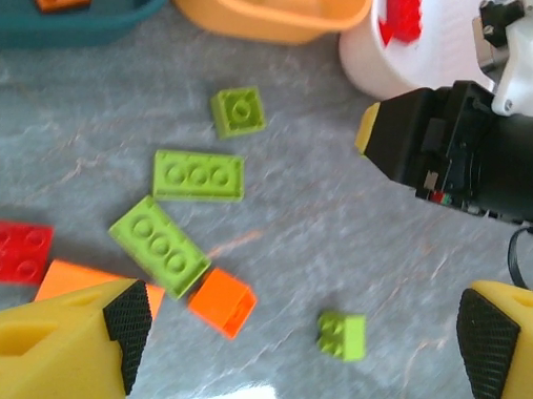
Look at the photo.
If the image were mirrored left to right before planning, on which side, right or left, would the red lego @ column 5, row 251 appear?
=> Right
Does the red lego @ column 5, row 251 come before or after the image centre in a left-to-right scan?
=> Before
